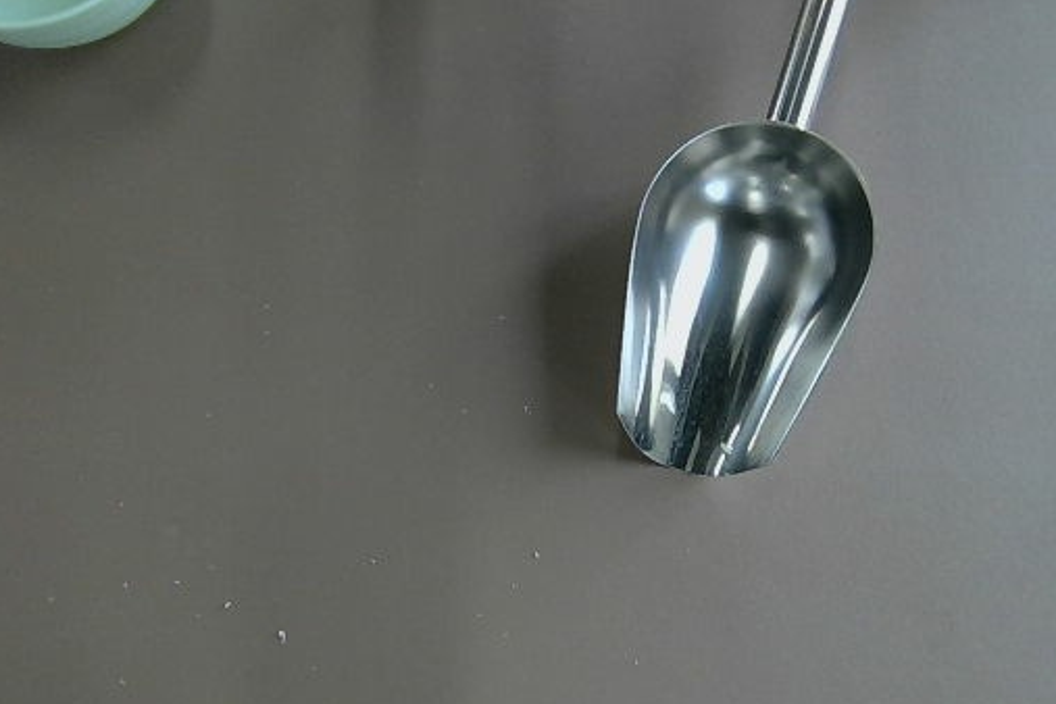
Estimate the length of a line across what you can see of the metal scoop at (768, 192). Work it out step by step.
True size ≈ 8.6 cm
Edges: (658, 174), (869, 209)
Size in the image = √((869 - 658)² + (209 - 174)²) = 214 px
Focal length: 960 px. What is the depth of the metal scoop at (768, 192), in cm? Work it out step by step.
Distance from the camera = focal length × true size / size in the image = 960 × 8.6 / 214 = 38.6 cm
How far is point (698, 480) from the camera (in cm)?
41.7
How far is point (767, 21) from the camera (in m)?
0.451
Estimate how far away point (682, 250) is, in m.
0.407
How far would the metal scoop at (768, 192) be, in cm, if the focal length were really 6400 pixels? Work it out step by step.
Distance from the camera = focal length × true size / size in the image = 6400 × 8.6 / 214 = 257.2 cm
